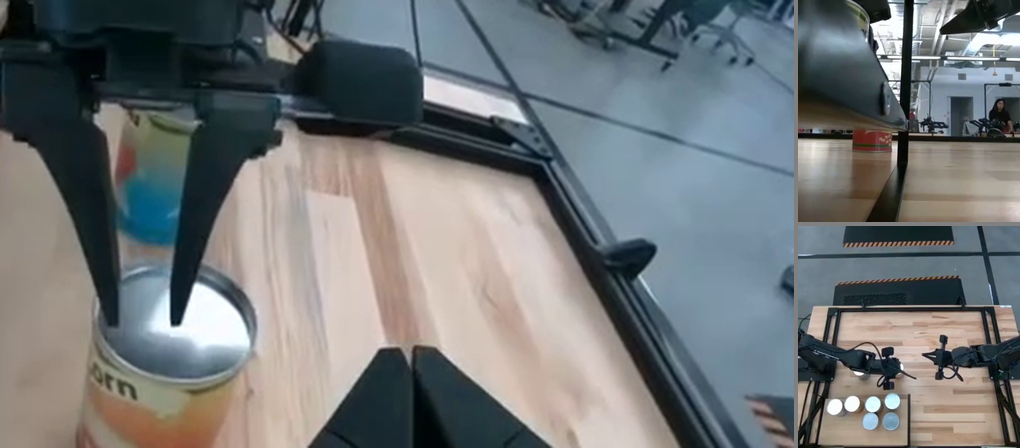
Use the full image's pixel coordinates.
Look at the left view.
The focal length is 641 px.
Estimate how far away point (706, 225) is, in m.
2.880
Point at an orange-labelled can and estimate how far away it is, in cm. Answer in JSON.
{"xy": [160, 385], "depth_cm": 24.5}
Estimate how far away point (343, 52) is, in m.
0.212
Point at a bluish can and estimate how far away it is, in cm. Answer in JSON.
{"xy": [153, 189], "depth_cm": 39.3}
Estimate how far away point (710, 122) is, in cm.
398.4
